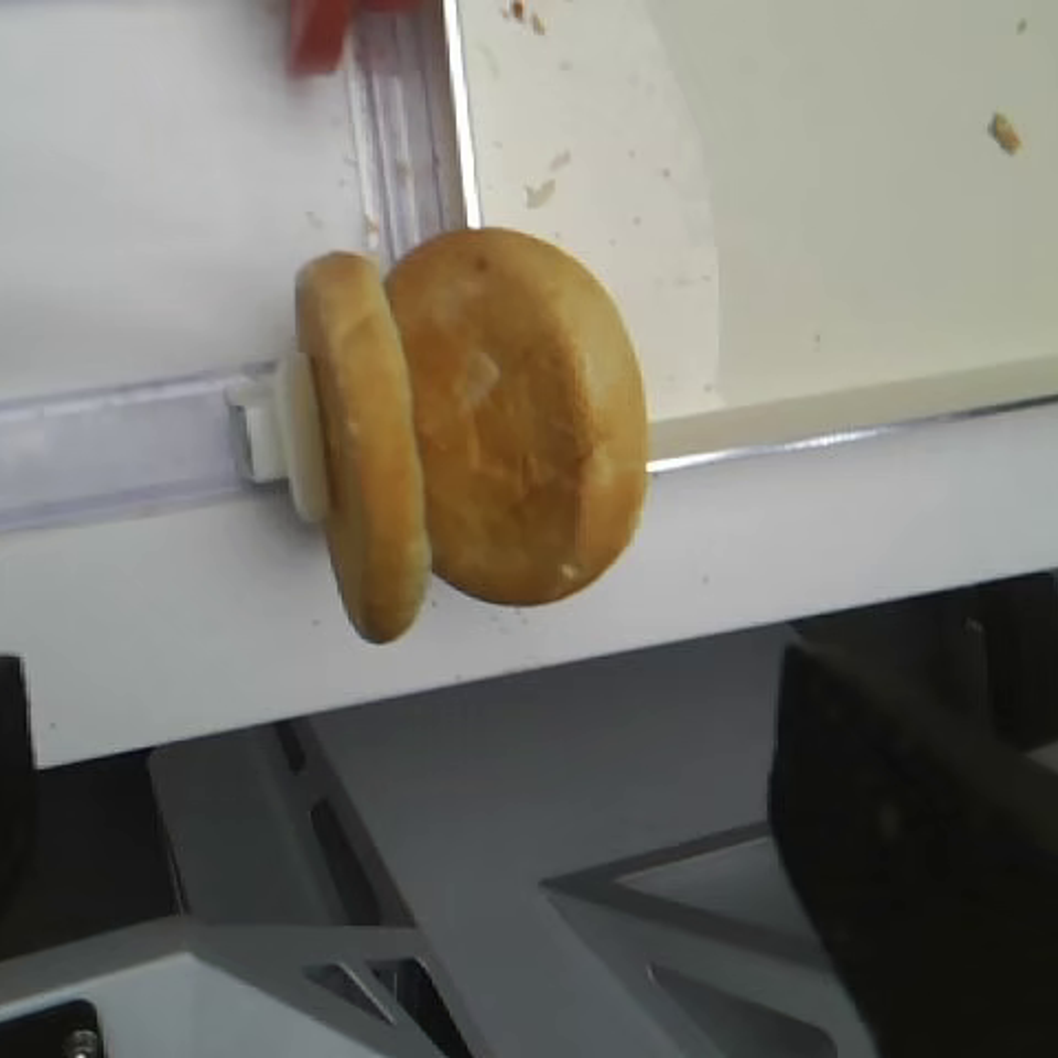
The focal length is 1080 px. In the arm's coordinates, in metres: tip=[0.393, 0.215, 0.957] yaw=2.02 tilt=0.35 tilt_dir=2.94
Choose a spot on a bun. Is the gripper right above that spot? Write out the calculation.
Bun: pixel (521, 358)
Going straight down, the gripper lands at: (250, 515)
Error right in the picture: about 0.054 m
Error up in the picture: about 0.043 m
Picture right, in the arm's axes = (cos(yaw), sin(yaw)) = (cos(2.02), sin(2.02)) = (-0.434, 0.901)
Picture up, in the arm's axes = (-sin(yaw), cos(yaw)) = (-0.901, -0.434)
Move = error right * picture right + error up * picture up = 0.054 * (-0.434, 0.901) + 0.043 * (-0.901, -0.434) = (-0.062, 0.030) m
New position = tip + move = (0.393, 0.215) + (-0.062, 0.030) = (0.331, 0.245) m
Distance to move = sqrt((-0.062)^2 + 0.030^2) = 0.069 m
Lined up (within 0.02 m)? 0.069 >= 0.02, so no
